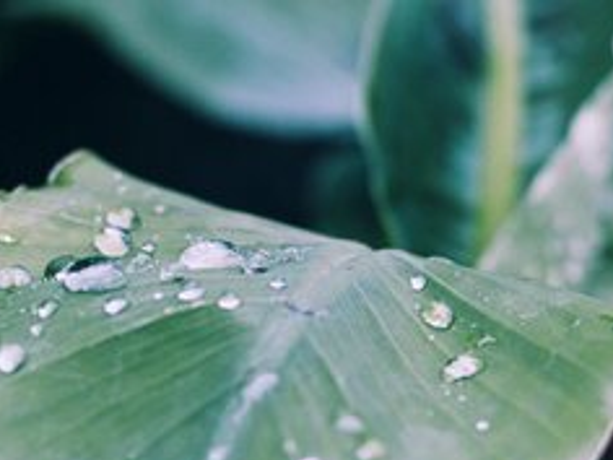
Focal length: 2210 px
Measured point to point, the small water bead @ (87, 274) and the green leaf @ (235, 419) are 4 centimeters apart.
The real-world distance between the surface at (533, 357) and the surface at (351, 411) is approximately 3 centimeters.
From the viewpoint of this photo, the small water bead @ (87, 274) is 30 centimeters away.
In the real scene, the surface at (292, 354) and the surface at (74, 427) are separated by 3 centimeters, point to point.
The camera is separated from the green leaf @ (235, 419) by 27 centimeters.
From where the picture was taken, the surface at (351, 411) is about 28 centimeters away.
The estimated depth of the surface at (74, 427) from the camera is 28 centimeters.
